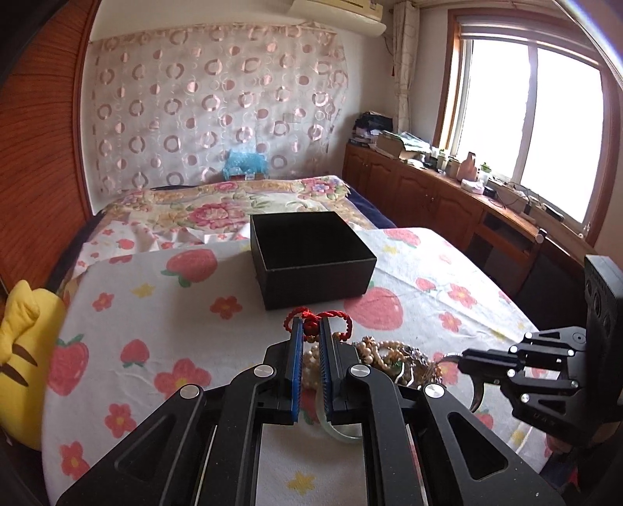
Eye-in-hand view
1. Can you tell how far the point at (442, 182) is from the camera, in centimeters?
128.9
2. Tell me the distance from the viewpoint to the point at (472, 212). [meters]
1.129
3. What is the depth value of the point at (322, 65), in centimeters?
155.6
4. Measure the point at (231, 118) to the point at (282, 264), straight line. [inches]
74.5
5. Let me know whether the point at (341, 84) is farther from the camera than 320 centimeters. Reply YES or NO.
NO.
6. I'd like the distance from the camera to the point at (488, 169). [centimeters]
120.7
